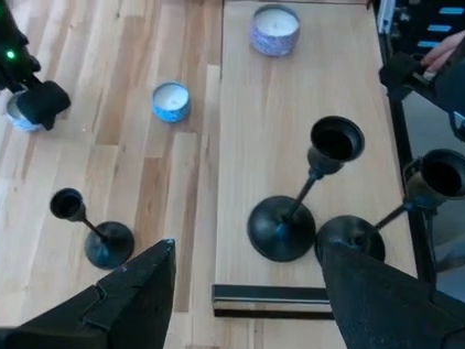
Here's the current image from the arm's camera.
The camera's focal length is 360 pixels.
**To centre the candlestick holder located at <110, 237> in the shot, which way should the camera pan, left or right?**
left

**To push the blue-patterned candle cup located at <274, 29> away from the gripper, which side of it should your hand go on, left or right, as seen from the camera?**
left

